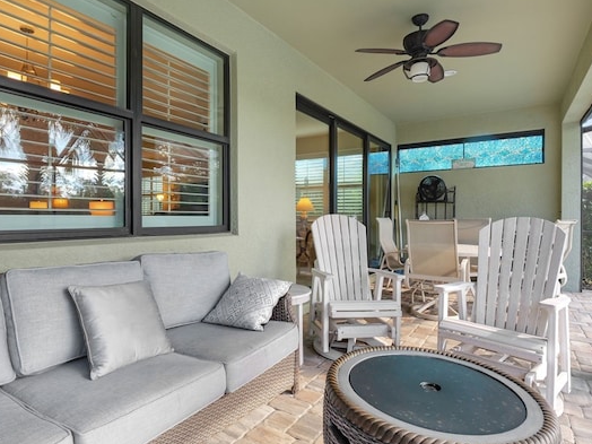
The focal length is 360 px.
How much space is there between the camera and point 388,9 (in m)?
3.15

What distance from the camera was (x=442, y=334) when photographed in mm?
2379

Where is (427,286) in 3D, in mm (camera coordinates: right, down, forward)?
(1856, 909, 5198)

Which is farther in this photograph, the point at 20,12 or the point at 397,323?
the point at 397,323

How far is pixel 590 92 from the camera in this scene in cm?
440

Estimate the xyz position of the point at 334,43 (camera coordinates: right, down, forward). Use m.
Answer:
(0.41, -1.87, 3.78)

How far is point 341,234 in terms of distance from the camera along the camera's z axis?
3292 mm

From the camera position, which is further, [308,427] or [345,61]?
[345,61]

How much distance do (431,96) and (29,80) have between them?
5.18 meters

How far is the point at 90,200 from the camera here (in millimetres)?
2180

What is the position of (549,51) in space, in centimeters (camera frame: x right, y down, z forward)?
(279, -188, 406)

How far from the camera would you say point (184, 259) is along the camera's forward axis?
7.50ft

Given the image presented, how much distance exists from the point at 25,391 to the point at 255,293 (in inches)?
47.6

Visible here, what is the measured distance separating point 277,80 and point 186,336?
8.79 ft

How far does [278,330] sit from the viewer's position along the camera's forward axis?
216 centimetres

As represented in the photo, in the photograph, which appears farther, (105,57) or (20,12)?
(105,57)

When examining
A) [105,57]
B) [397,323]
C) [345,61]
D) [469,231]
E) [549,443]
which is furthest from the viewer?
[469,231]

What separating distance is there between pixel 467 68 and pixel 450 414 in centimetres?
441

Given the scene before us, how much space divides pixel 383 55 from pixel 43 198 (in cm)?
361

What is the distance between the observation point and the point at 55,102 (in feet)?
6.42

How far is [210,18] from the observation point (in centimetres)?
285

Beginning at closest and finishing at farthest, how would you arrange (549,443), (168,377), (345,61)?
(549,443)
(168,377)
(345,61)

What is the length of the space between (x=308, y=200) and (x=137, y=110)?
251cm
